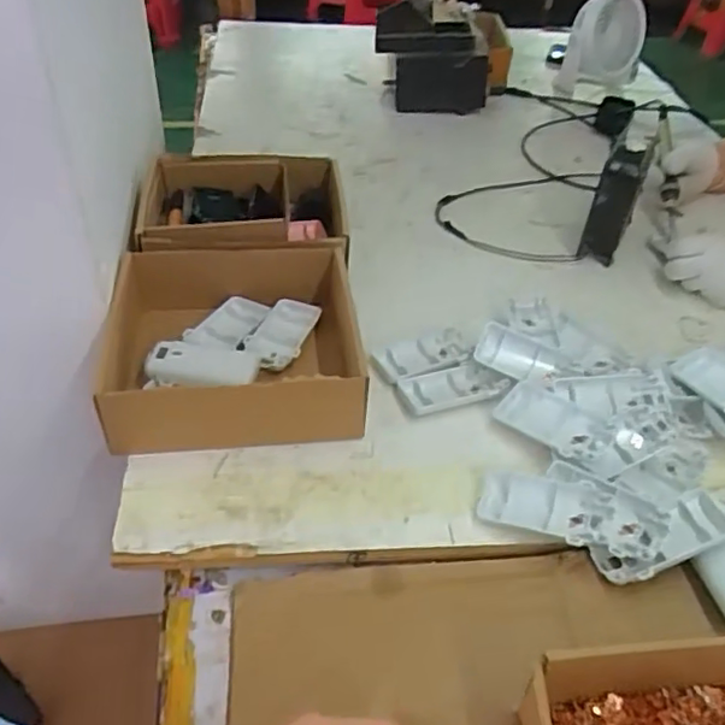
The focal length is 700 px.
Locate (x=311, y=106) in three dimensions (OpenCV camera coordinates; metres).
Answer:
(-0.078, -0.390, 1.063)

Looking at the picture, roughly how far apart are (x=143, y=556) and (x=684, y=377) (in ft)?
1.55

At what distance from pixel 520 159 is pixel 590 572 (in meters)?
0.65

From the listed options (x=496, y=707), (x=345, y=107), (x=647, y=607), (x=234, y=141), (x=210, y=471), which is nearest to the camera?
(x=496, y=707)

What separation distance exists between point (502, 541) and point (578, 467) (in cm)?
8.5

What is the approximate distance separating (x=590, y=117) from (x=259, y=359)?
71.8cm

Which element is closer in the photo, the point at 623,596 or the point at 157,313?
the point at 623,596

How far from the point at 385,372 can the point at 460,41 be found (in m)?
0.61

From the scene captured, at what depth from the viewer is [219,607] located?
0.49 meters

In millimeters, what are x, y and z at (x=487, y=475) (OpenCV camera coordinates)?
(98, 89, 549)

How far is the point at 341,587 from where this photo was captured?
0.49m

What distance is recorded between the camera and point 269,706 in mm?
429

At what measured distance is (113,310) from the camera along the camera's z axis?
65.3cm

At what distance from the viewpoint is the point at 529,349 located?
25.03 inches

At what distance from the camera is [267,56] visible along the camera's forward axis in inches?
45.82

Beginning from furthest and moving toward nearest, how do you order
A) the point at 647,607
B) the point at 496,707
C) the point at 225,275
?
the point at 225,275 > the point at 647,607 > the point at 496,707

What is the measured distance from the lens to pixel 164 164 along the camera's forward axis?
2.511 ft

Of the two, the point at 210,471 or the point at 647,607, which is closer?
the point at 647,607

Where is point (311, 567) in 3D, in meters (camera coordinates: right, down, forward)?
(-0.037, 0.149, 0.505)

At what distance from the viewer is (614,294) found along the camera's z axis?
0.75 metres

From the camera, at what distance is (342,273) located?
0.68 meters

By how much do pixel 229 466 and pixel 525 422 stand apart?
24.4 cm
